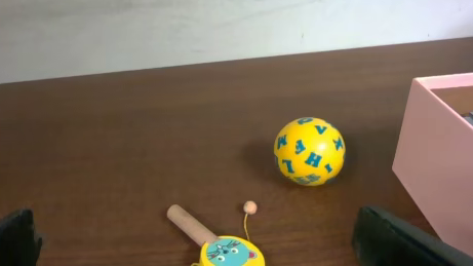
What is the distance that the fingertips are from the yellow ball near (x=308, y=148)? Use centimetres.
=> 24.2 cm
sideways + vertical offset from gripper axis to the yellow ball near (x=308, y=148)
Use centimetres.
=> right 10.2 cm and down 10.1 cm
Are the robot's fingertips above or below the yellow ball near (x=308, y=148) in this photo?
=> below
